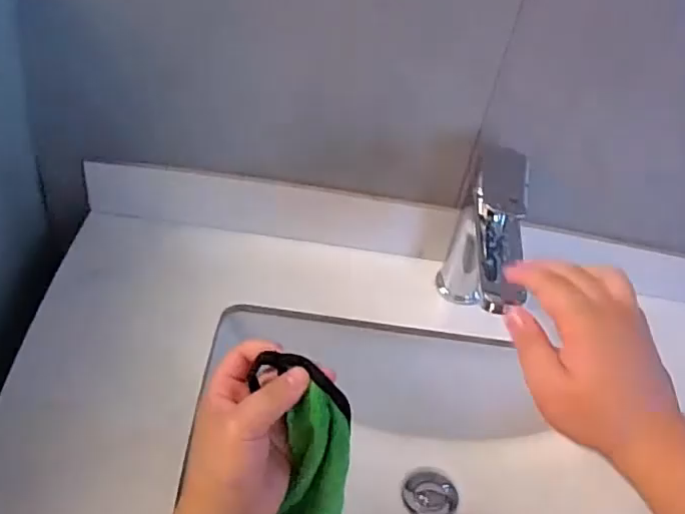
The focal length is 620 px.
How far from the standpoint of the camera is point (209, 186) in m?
0.593

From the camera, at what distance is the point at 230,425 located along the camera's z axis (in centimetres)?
37.5

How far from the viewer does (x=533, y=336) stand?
35.4 cm

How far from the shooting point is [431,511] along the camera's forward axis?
57.7cm

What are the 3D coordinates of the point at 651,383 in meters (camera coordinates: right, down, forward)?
(0.181, 0.074, 0.325)

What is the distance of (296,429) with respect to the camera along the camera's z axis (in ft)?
1.347

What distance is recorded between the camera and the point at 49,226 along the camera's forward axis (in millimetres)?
566

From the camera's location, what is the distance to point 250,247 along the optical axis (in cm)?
60.8

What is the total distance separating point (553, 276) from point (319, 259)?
0.288m

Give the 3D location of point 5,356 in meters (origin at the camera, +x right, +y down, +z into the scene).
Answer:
(-0.303, 0.078, 0.481)

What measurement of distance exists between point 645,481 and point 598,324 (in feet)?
0.320

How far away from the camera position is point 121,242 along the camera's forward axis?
610 mm

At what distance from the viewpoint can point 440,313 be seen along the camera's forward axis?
0.610 m

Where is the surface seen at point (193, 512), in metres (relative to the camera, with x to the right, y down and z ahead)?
(-0.097, 0.151, 0.348)
